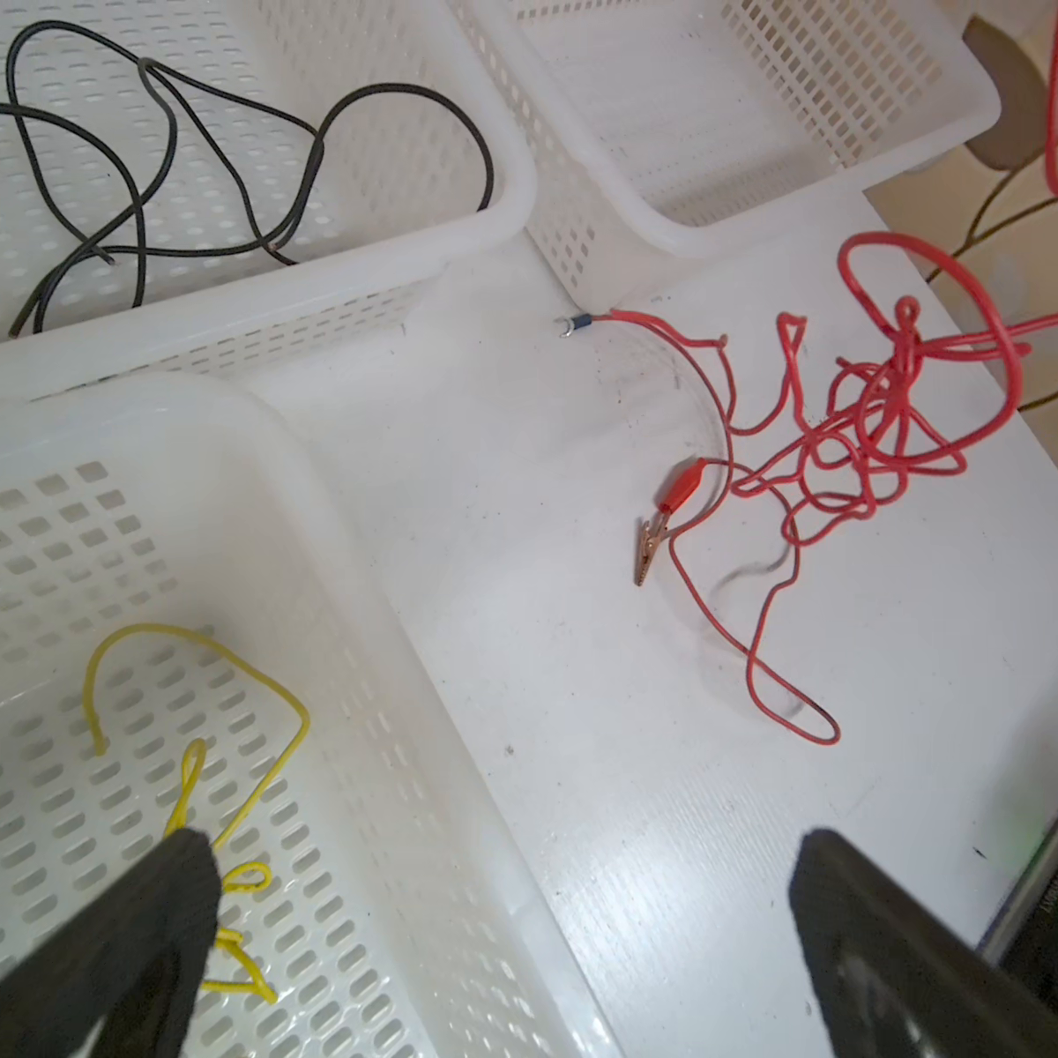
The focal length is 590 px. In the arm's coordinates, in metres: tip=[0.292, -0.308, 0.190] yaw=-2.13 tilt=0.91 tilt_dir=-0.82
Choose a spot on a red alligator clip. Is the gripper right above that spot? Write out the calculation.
Red alligator clip: pixel (674, 490)
Where the gripper would land: (394, 832)
Error right in the image: about 0.156 m
Error up in the image: about 0.159 m
Image right, in the arm's axes = (cos(yaw), sin(yaw)) = (cos(-2.13), sin(-2.13)) = (-0.531, -0.848)
Image up, in the arm's axes = (-sin(yaw), cos(yaw)) = (0.848, -0.531)
Move = error right * image right + error up * image up = 0.156 * (-0.531, -0.848) + 0.159 * (0.848, -0.531) = (0.052, -0.217) m
Target = tip + move = (0.292, -0.308) + (0.052, -0.217) = (0.344, -0.525) m
Length of the move = sqrt(0.052^2 + (-0.217)^2) = 0.223 m
Lined up (within 0.02 m)? 0.223 >= 0.02, so no
